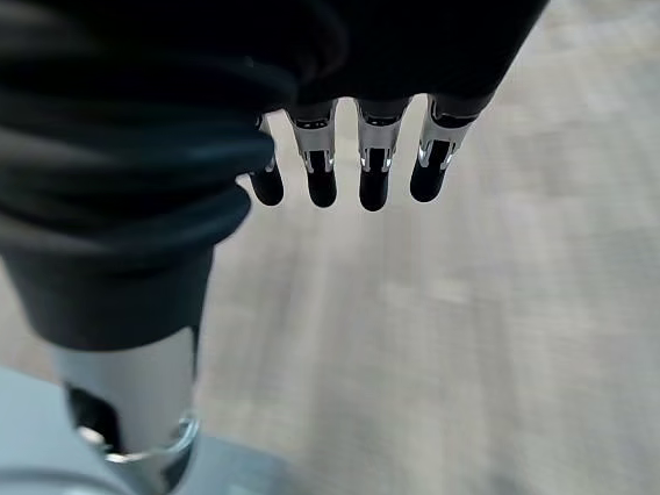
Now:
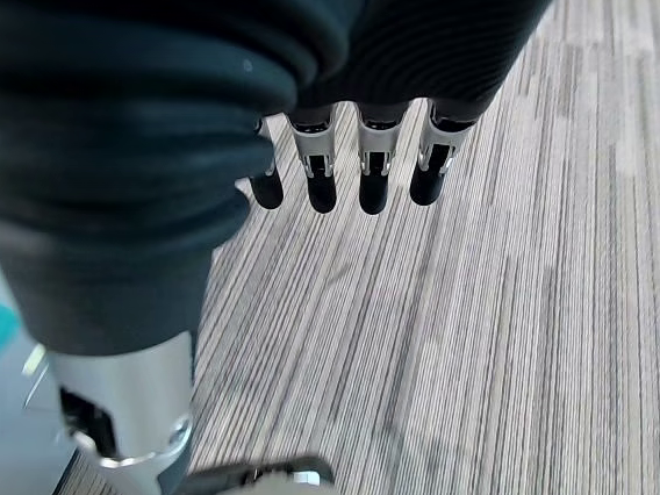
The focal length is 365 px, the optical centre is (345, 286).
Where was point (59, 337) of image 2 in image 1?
on the gripper
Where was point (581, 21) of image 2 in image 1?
[547, 126]
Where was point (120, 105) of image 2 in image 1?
on the gripper
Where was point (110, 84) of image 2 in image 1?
on the gripper
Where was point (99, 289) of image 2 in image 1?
on the gripper
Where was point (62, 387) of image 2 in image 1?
on the gripper
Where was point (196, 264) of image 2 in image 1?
on the gripper
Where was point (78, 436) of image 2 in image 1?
on the gripper
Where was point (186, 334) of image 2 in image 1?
on the gripper
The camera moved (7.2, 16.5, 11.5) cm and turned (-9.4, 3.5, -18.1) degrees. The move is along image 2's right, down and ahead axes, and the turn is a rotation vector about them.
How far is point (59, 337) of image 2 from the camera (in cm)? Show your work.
Match in image 1: it moves with the camera, so can't triangulate
Depth: about 5.7 cm
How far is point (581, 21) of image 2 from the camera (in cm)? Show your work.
Match in image 1: (547, 126)
Lens distortion: small
Without the rotation = (547, 126) rotated by (9.4, -3.5, 18.1) degrees = (583, 130)
Shift in y = 130 - 21 = 109 px
Pixels from centre = 130 - 286 = -156 px
Depth = (focal length * move down - pixels from centre * move ahead) / shift = (365 * 16.5 - (-156) * 11.5) / 109 = (6022.5 - (-1794)) / 109 = 7816.5 / 109 = 71.7 cm
